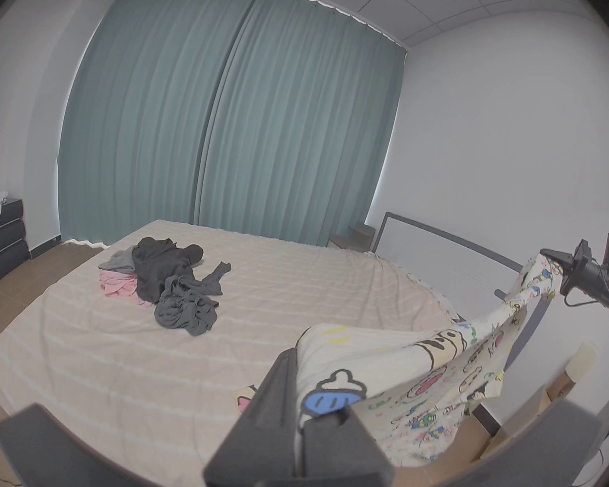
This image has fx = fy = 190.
Q1. distance from the point at (195, 373) to the point at (426, 248)? Use feet. A rough figure will do. Just the number.
A1. 5

Q2. When you look at this picture and think about how far things are from the camera, which would you say is nearer, the point at (225, 403) or the point at (430, 238)?
A2. point at (225, 403)

Q3. Depth check: which is nearer the camera, the point at (192, 178) or the point at (442, 201)?
A3. point at (442, 201)

Q4. Between the point at (195, 373) and the point at (211, 224), how much farther out is the latter? Use feet. A rough figure will do. Just the number.
A4. 4

Q5. What's the camera depth reading for the point at (426, 248)? Use feet. A rough figure will do. Just the number.
A5. 4

